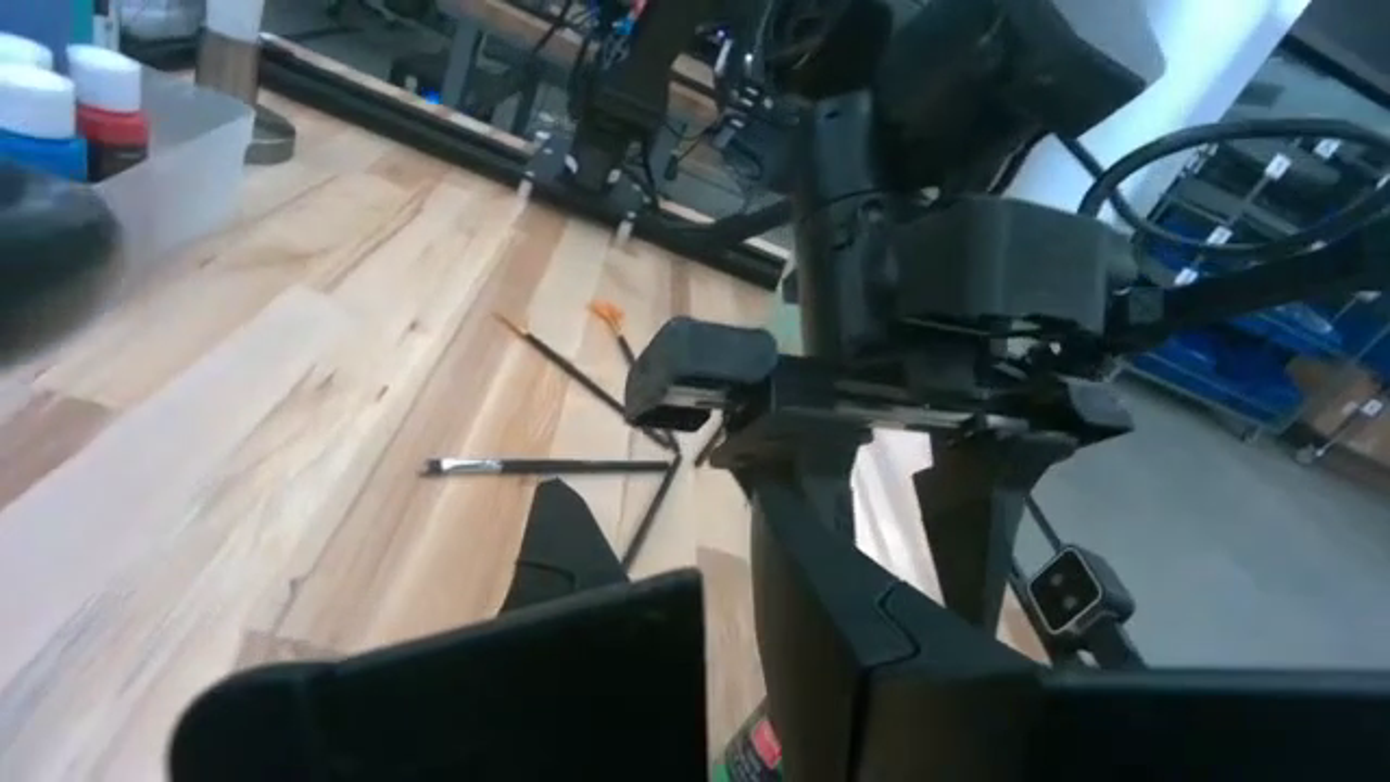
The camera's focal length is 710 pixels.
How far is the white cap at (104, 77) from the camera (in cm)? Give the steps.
True span ≈ 2.8 cm
Edges: (104, 48), (104, 109)
Apparent span = 109 - 48 = 61 px
Distance = focal length × true span / apparent span = 710 × 2.8 / 61 = 32.6 cm
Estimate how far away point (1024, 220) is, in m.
0.19
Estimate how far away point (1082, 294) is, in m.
0.20
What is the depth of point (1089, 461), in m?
3.15
